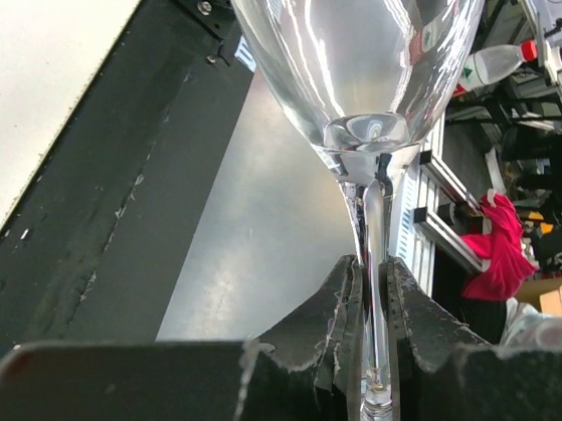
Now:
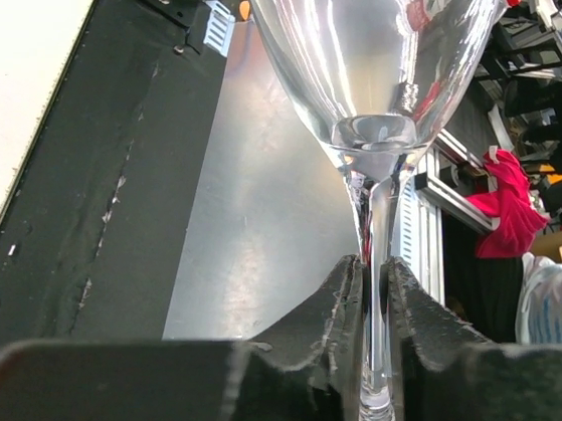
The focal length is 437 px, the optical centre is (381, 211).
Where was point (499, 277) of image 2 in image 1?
[482, 320]
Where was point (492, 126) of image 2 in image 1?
[487, 167]
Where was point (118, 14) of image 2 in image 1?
[159, 19]
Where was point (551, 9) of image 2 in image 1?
[558, 65]
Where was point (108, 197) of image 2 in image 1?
[124, 193]
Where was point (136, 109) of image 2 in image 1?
[163, 110]
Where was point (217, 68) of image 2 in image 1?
[244, 81]
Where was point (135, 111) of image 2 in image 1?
[161, 112]
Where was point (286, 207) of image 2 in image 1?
[290, 224]
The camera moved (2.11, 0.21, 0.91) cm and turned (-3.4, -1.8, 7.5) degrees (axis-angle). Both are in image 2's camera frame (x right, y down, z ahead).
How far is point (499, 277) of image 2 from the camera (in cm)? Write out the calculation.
Same point in image 1: (482, 320)
Lens distortion: small
Without the rotation = (482, 320) rotated by (3.4, 1.8, -7.5) degrees = (507, 279)
Parallax in x = 507 - 499 = 8 px, too small to triangulate
Depth ≈ 101.4 cm
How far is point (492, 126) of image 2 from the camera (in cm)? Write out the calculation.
Same point in image 1: (487, 167)
Lens distortion: small
Without the rotation = (487, 167) rotated by (3.4, 1.8, -7.5) degrees = (494, 126)
Parallax in x = 494 - 492 = 2 px, too small to triangulate
Depth ≈ 364.7 cm
